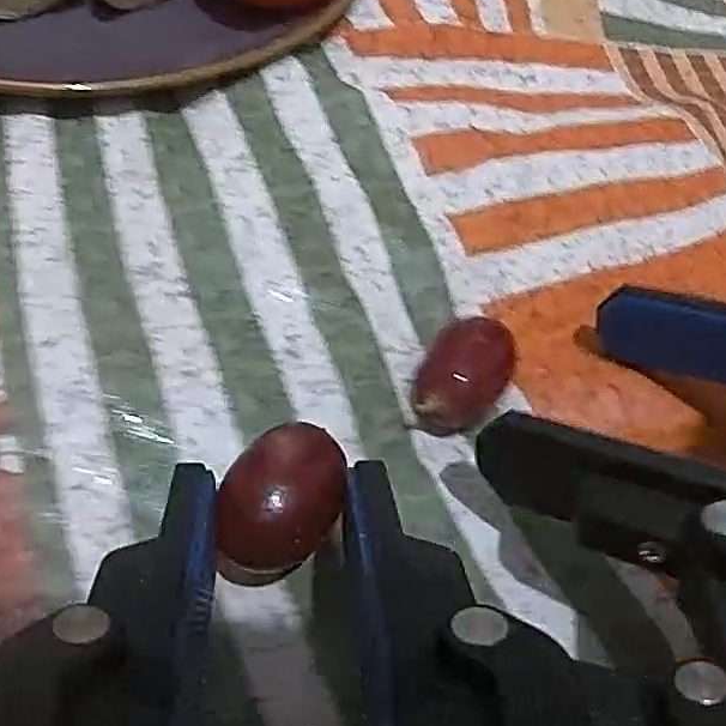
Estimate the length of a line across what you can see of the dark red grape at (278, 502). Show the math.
Real size ≈ 2.7 cm
Opposite edges: (272, 581), (286, 423)
Size in pixels = √((286 - 272)² + (581 - 423)²) = 159 px
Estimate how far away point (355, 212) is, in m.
0.176
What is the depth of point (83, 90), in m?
0.175
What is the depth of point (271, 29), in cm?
20.5
